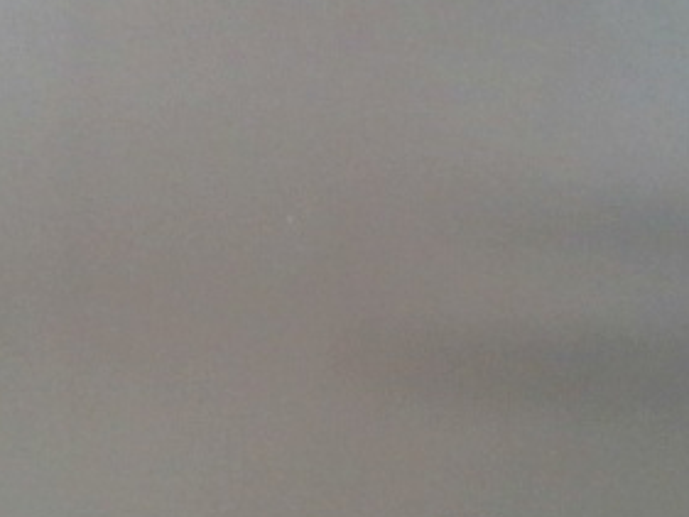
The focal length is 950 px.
How much distance separates the camera from the surface at (393, 376) (centimeters)? Just the number.
Answer:
57.4
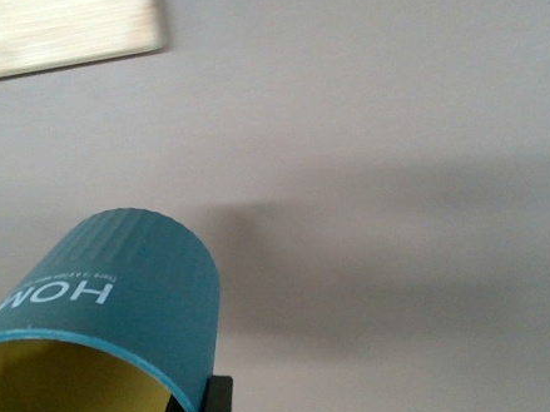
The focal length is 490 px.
How much distance separates the camera from the surface at (9, 128) (centimeters)? Just the number.
Answer:
30.4
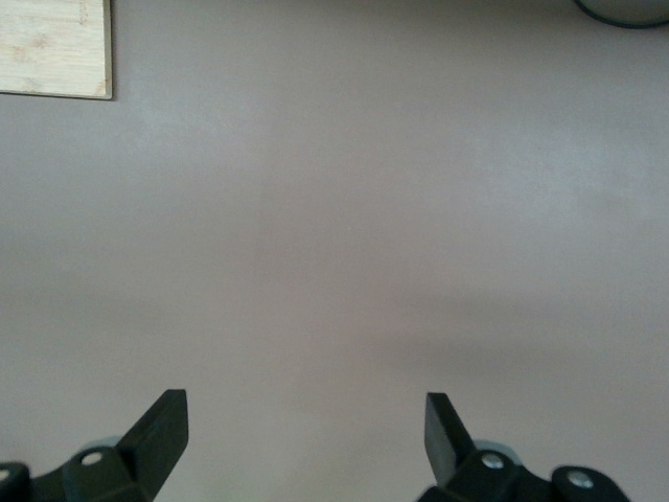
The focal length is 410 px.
How much distance separates the camera from the surface at (371, 372) (centimeters)? Just the number.
Answer:
63.0
